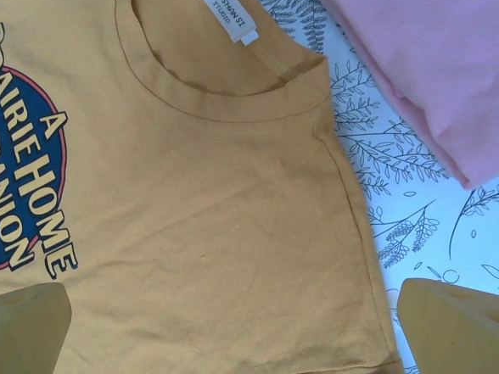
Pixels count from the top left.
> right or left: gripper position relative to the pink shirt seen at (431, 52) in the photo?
left
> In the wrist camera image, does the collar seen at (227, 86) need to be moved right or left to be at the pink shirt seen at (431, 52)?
right
